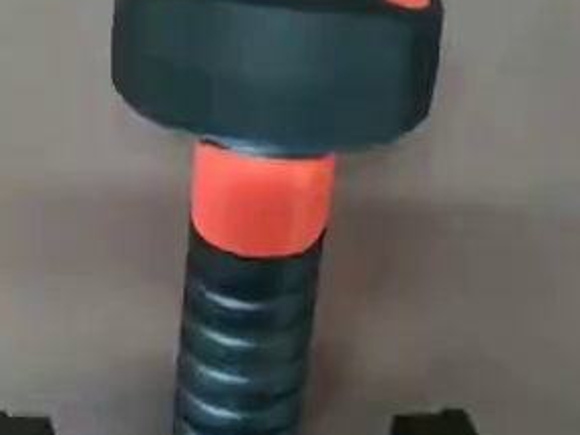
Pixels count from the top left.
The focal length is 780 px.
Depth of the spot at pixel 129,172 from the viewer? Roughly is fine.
24 cm or so.
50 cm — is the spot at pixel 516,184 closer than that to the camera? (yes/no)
yes
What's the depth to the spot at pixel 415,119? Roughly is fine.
It's about 15 cm away.
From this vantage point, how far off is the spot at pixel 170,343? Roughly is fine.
25 cm.
